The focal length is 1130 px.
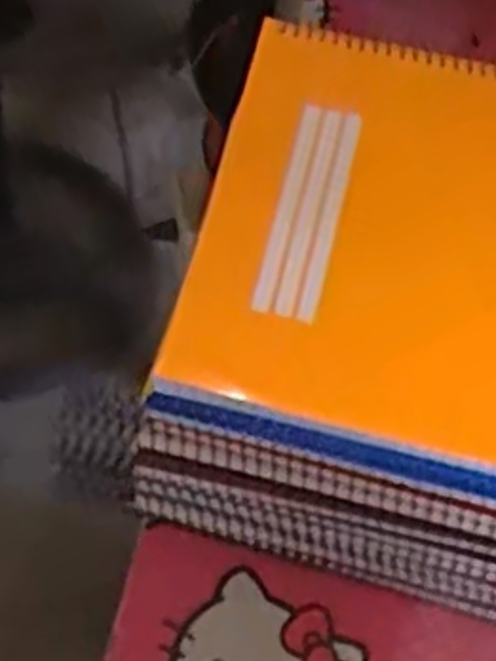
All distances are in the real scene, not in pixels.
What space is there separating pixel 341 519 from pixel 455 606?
0.267 feet

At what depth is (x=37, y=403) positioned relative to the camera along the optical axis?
1434 mm

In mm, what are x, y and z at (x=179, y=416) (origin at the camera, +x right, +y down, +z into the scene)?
(-27, 34, 446)

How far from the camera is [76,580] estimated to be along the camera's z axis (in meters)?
1.452

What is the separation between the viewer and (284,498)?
1.543 feet

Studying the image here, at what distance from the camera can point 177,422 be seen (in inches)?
17.62

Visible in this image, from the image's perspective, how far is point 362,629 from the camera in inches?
20.15

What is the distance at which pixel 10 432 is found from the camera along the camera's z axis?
1447 millimetres

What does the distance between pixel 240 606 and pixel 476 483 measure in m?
0.139

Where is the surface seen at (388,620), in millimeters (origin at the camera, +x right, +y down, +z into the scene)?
(64, 132, 516)

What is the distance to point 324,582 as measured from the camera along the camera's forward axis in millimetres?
520

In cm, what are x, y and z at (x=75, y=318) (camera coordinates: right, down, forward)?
(-22.6, -1.6, 146.3)

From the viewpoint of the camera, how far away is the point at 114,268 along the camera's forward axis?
54.08 inches

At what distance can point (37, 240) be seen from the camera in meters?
1.374
